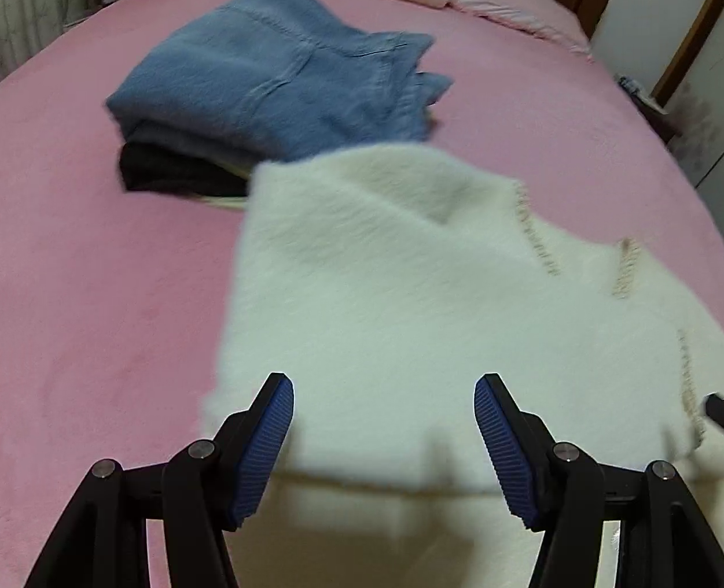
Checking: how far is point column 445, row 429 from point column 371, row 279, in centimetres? 9.3cm
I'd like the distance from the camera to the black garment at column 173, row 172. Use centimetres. 24.0cm
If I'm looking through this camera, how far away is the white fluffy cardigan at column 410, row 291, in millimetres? 209mm
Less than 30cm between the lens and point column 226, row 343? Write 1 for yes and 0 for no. 1
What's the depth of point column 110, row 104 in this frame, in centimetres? 19.2cm
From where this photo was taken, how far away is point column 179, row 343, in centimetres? 18.7cm
